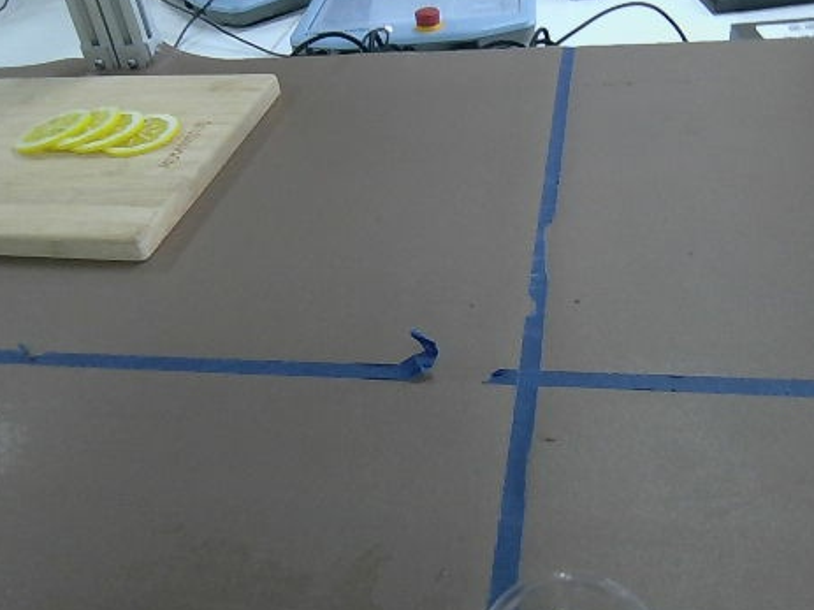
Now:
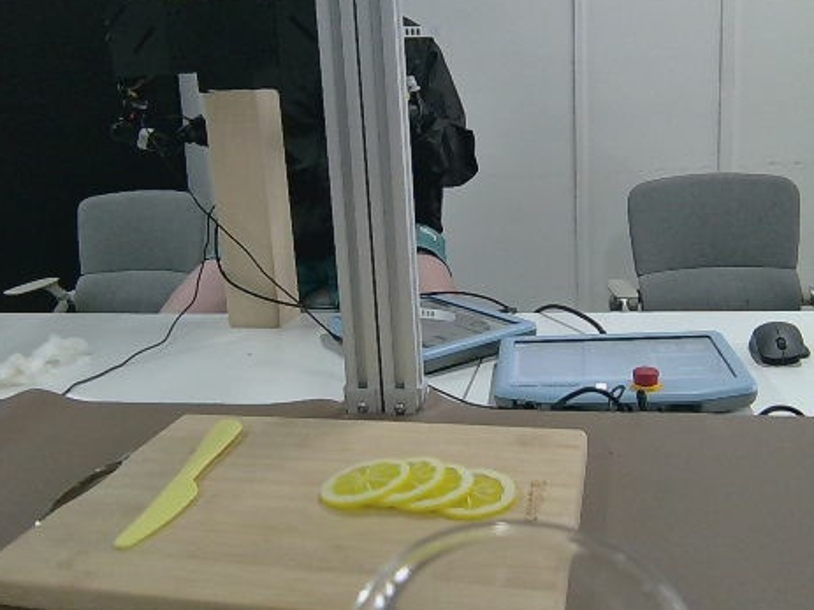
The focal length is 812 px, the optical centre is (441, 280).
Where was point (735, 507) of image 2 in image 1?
[371, 134]
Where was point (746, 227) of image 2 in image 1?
out of view
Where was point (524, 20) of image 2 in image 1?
out of view
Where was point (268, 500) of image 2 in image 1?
out of view
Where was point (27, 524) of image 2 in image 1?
out of view
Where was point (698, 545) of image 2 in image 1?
[317, 166]
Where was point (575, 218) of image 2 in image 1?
out of view
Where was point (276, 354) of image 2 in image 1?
hidden
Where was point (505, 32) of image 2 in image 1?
out of view
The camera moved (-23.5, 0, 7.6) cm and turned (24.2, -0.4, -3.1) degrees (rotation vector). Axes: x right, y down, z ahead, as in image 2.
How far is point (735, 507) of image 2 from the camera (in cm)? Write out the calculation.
Match in image 1: (371, 134)
Lens distortion: small
Corrected for the turn = (371, 134) rotated by (-24.2, 0.4, 3.1) degrees = (374, 479)
Shift in x = 374 - 735 = -361 px
Pixels from centre = 374 - 441 = -67 px
Depth = (focal length * move right - pixels from centre * move ahead) / shift = (812 * (-23.5) - (-67) * 7.6) / (-361) = (-19082 - (-509.2)) / (-361) = -18572.8 / (-361) = 51.4 cm
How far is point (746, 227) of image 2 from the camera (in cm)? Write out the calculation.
Match in image 1: out of view, so can't triangulate
Estimated depth ~ 212.9 cm
